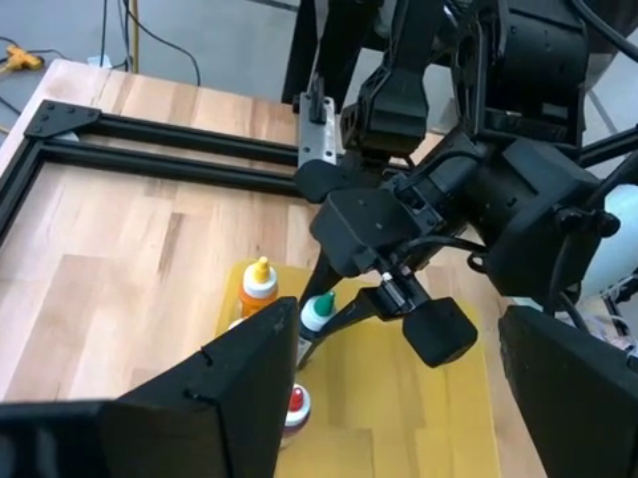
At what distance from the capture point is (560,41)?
232 millimetres

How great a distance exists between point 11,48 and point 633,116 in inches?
132.50

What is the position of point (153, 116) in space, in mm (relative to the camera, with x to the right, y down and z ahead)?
(-212, -159, 582)

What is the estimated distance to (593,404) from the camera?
0.067 meters

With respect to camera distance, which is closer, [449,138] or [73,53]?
[449,138]

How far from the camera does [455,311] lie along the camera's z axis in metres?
0.294

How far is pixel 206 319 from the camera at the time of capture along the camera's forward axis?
44.1 cm

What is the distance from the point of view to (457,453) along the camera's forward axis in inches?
16.10

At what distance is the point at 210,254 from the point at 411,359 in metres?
0.246

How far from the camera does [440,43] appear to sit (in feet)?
1.421

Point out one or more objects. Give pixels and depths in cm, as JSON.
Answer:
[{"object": "little tilted", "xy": [318, 319], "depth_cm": 35.4}]

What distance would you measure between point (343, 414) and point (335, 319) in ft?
0.407

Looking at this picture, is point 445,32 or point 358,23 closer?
point 445,32

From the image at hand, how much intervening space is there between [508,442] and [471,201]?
1.002 ft

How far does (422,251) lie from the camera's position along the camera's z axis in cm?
29.7

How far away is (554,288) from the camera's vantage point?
224mm

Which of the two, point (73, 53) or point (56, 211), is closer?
point (56, 211)

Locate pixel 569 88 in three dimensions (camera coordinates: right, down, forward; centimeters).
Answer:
(14.8, -9.0, 24.0)
